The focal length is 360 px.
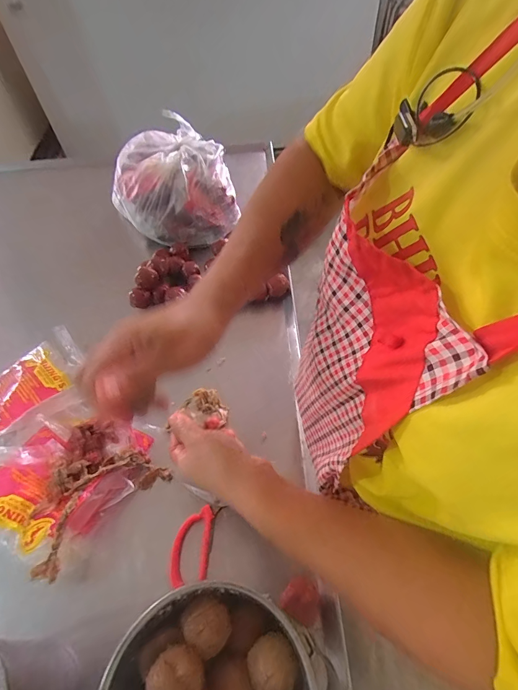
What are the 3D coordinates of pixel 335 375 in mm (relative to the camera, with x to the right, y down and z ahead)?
(60, 24, 285)

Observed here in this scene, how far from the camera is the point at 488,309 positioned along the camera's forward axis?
6.83 inches

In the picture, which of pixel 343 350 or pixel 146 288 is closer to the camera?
pixel 343 350

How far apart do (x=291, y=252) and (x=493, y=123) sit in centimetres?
18.8

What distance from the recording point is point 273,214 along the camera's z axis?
1.098 ft

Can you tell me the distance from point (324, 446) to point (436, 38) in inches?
12.55

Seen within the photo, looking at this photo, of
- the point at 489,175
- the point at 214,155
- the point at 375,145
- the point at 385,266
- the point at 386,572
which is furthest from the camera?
the point at 214,155

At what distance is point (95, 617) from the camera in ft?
1.20

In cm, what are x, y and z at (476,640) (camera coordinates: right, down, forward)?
(13.6, 18.5, 22.8)

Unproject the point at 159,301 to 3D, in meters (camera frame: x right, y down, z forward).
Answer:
(-0.160, -0.069, 0.588)

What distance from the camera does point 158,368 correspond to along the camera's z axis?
25.5 centimetres

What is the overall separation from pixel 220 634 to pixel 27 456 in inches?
11.58

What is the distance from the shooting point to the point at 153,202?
60.6cm

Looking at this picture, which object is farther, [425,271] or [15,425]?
[15,425]

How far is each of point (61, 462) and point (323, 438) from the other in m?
0.30

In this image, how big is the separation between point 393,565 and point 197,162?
621 millimetres

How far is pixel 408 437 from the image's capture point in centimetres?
21.6

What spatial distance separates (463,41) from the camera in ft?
0.68

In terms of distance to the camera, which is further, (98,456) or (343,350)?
(98,456)

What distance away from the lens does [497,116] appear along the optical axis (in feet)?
0.60

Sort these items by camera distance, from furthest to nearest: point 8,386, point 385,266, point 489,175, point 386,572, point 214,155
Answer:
point 214,155, point 8,386, point 386,572, point 385,266, point 489,175

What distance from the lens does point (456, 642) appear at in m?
0.23

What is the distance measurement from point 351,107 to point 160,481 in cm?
43.2
